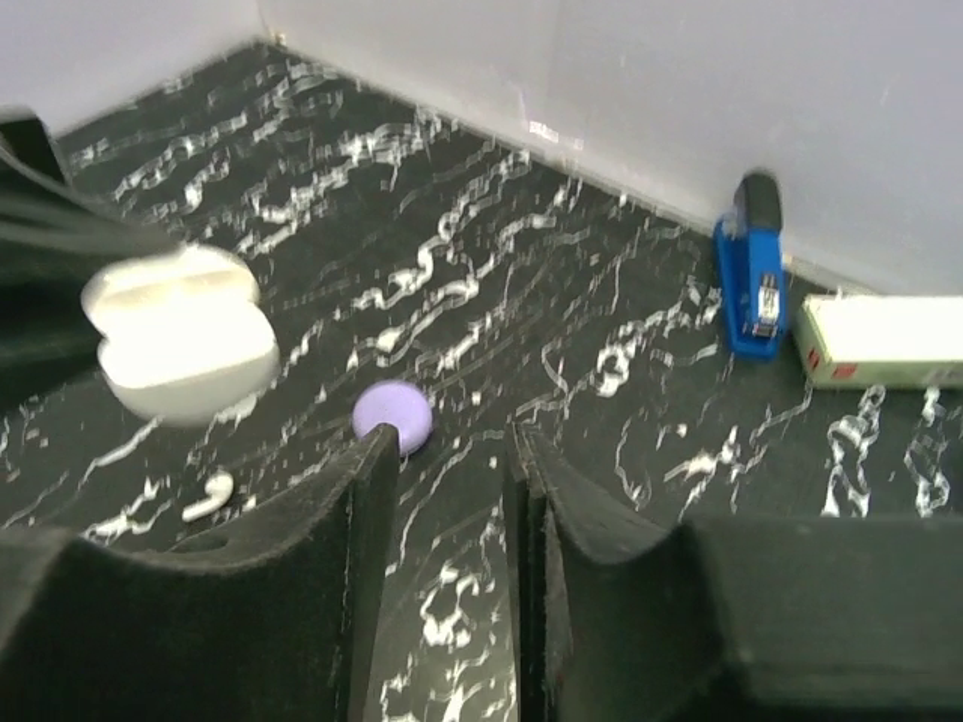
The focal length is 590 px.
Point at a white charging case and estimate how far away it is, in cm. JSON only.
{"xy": [188, 346], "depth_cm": 17.6}
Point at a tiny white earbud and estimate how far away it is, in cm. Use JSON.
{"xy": [218, 488], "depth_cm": 34.8}
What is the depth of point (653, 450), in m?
0.375
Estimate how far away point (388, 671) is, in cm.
29.6
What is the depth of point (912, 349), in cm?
38.3
